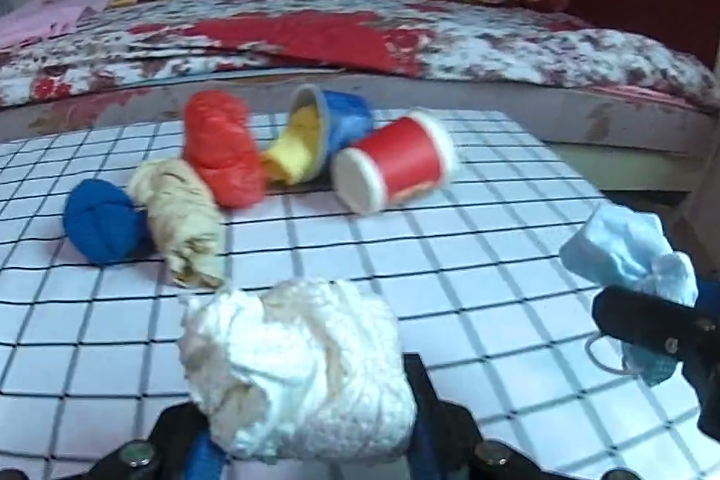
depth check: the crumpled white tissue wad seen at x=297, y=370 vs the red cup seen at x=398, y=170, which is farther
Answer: red cup
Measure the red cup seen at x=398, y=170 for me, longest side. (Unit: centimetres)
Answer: 9.9
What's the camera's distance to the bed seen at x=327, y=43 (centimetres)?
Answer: 57.2
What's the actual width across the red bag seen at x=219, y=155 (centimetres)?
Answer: 5.4
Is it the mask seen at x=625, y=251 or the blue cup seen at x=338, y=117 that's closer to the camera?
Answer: mask
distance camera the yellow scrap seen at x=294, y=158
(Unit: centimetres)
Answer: 34.7
